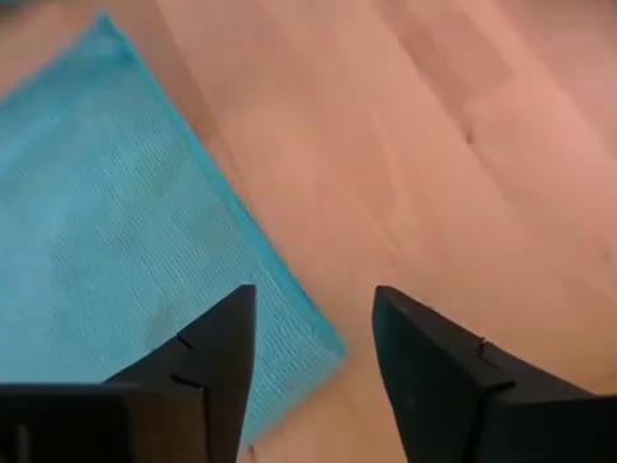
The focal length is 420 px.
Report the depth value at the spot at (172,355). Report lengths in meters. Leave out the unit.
0.066
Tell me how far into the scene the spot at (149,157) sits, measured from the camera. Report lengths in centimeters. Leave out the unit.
19.4
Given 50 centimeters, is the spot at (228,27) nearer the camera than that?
yes
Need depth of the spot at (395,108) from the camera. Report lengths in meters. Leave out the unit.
0.191
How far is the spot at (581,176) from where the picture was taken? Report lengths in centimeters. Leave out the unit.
17.8
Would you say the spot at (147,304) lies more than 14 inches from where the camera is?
no
